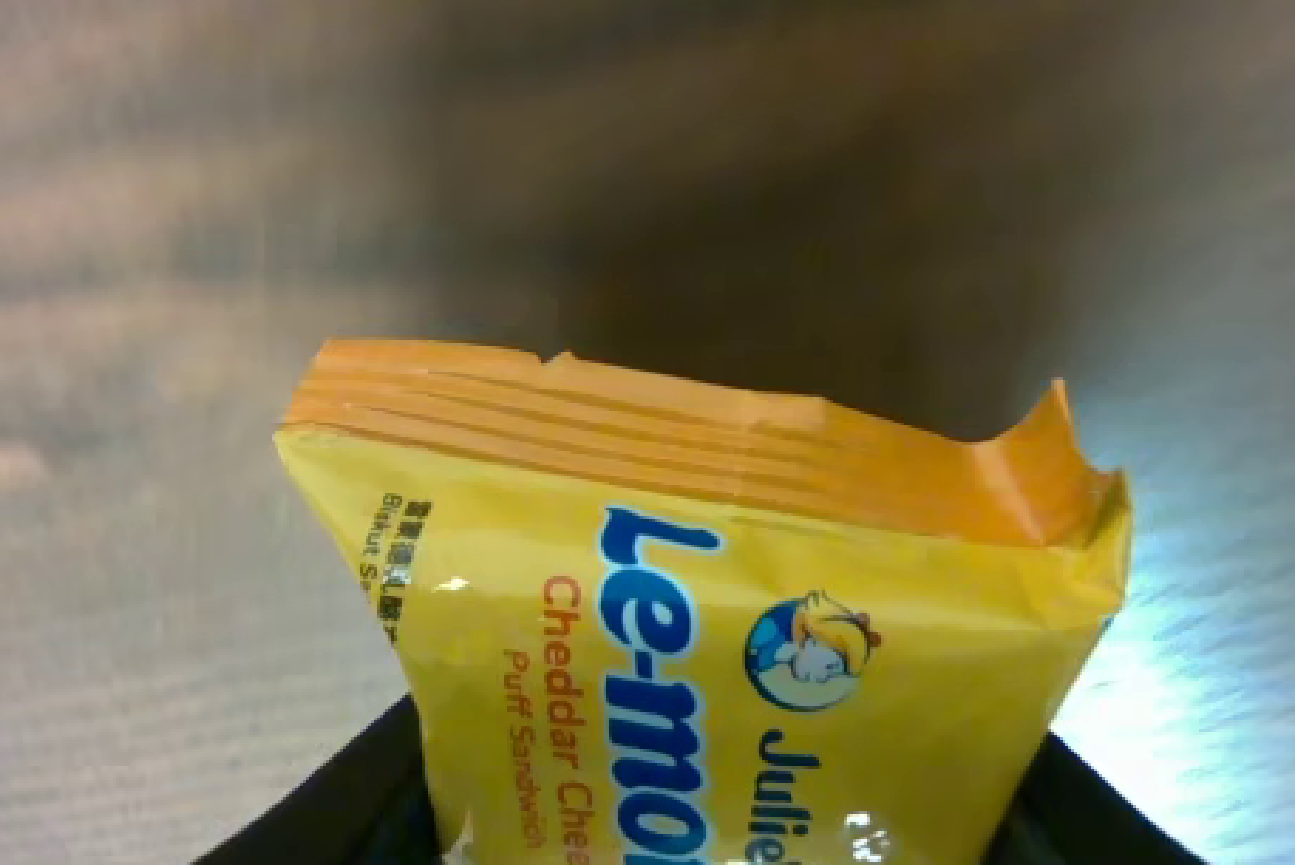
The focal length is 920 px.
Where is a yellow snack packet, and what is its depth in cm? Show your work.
Location: (741, 599)
Edges: (370, 603), (1088, 650)
Apparent size = √((1088 - 370)² + (650 - 603)²) = 720 px
Real size ≈ 4.7 cm
Distance = focal length × real size / apparent size = 920 × 4.7 / 720 = 6.0 cm
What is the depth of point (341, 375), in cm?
6.8
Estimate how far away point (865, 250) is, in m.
0.087
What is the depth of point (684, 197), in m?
0.087
